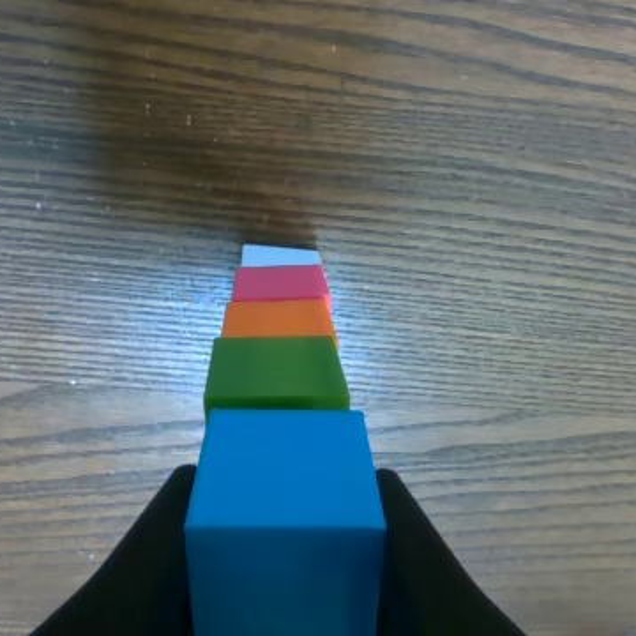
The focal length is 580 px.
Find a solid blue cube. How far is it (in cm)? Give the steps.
Location: (287, 523)
Opposite edges: (186, 522), (384, 522)
Span in pixels = 384 − 186 = 198 px
Actual span ≈ 2.7 cm
Distance from the camera = focal length × actual span ÷ span in pixels = 580 × 2.7 ÷ 198 = 7.9 cm
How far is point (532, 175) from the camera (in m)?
0.191
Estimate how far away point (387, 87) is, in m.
0.179
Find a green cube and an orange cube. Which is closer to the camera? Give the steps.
Green cube: at (271, 371), depth ≈ 11.1 cm
Orange cube: at (278, 318), depth ≈ 13.3 cm
Compare the depths: 11.1 < 13.3
Closer: green cube
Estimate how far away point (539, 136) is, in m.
0.186
